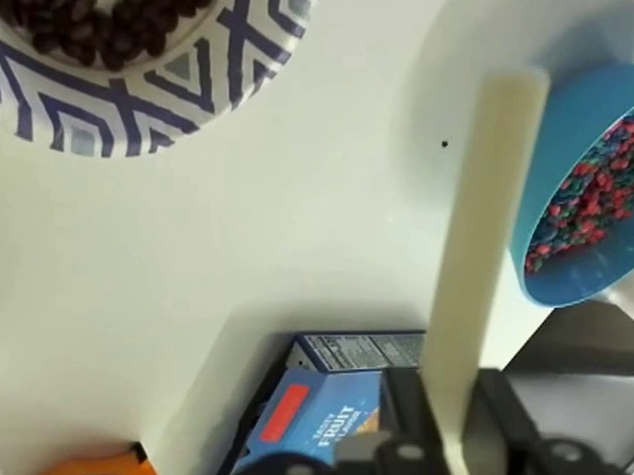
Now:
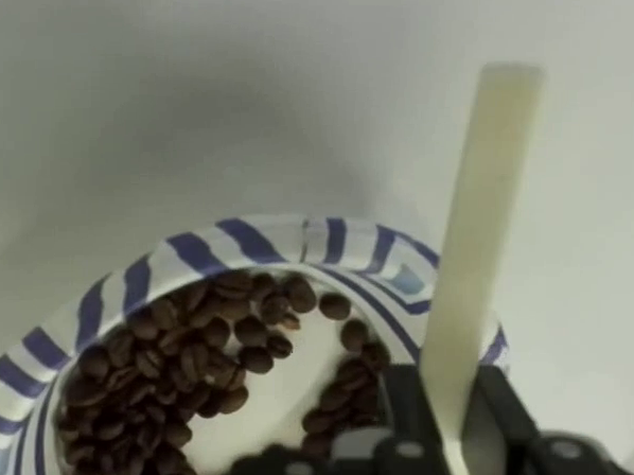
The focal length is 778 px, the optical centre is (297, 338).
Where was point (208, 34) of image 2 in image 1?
out of view
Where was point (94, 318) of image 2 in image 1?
out of view
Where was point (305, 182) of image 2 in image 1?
out of view
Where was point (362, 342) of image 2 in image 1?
out of view
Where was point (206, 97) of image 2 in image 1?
out of view
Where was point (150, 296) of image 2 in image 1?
out of view
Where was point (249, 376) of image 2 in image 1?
out of view
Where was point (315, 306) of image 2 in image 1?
out of view
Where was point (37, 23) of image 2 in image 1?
out of view
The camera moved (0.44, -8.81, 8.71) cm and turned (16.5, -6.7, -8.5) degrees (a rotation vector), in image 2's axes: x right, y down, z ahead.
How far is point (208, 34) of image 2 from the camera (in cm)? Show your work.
In image 1: out of view, so can't triangulate
Estimated depth ~ 17.2 cm
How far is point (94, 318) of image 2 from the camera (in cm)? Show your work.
In image 1: out of view, so can't triangulate
Estimated depth ~ 16.1 cm
